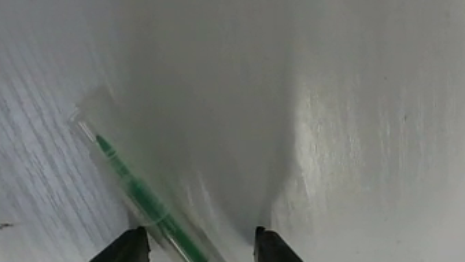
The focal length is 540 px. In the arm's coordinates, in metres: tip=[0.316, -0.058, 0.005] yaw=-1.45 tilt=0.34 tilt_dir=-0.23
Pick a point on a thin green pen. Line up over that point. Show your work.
Thin green pen: at (139, 198)
Going straight down, the gripper lands at: (198, 238)
Error right in the image ≈ -0.014 m
Error up in the image ≈ 0.015 m
Image right, in the arm's axes = (cos(yaw), sin(yaw)) = (cos(-1.45), sin(-1.45)) = (0.121, -0.993)
Image up, in the arm's axes = (-sin(yaw), cos(yaw)) = (0.993, 0.121)
Move = error right * image right + error up * image up = -0.014 * (0.121, -0.993) + 0.015 * (0.993, 0.121) = (0.013, 0.016) m
Target = tip + move = (0.316, -0.058) + (0.013, 0.016) = (0.329, -0.042) m
Length of the move = sqrt(0.013^2 + 0.016^2) = 0.021 m
Lined up before moving (within 0.02 m)? 0.021 >= 0.02, so no
